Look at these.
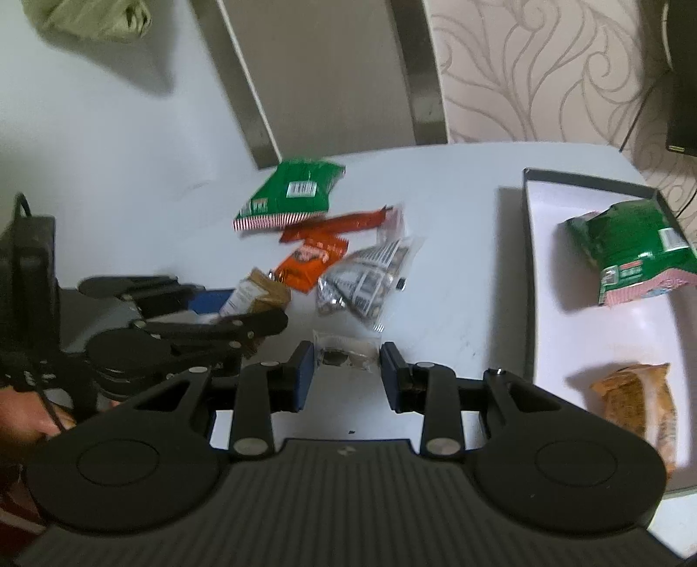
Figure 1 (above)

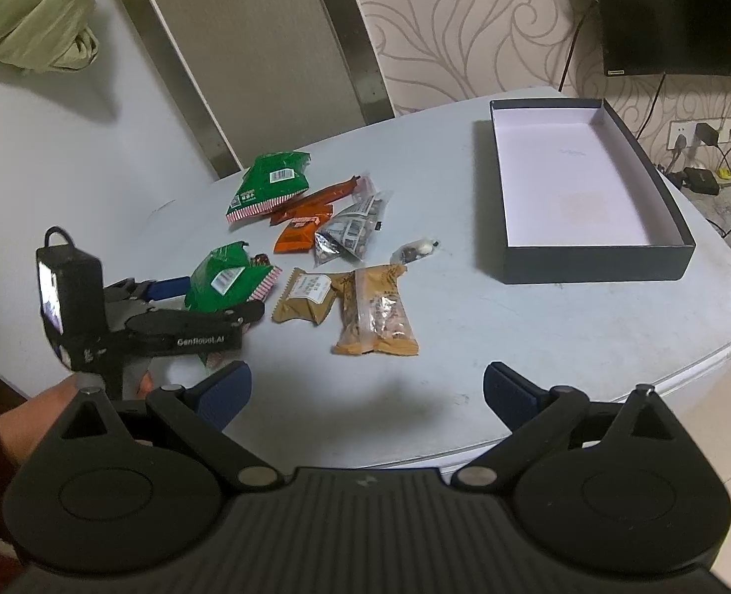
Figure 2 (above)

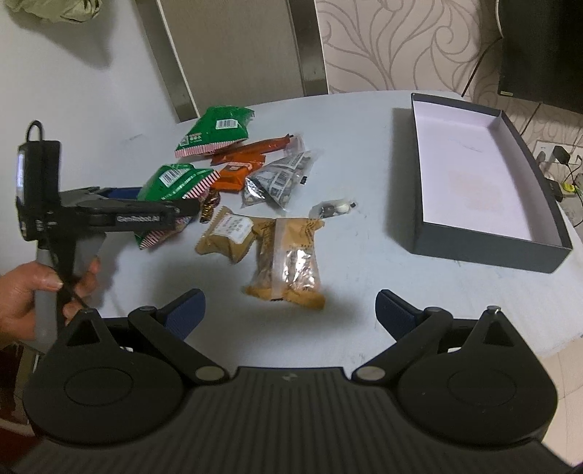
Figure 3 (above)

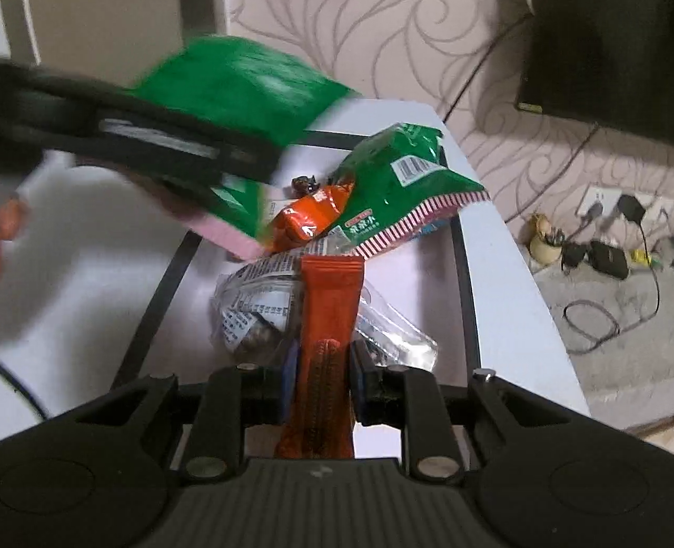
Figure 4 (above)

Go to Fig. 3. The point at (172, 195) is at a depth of 253 mm.
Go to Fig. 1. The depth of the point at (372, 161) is 458 mm.
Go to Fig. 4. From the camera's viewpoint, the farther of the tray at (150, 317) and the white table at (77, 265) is the white table.
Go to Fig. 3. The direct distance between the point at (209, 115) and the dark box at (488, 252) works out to 400 mm.
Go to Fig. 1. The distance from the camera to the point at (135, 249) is 476 mm.
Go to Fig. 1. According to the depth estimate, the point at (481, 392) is 84 mm from the camera.
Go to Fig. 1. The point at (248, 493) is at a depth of 42 mm.
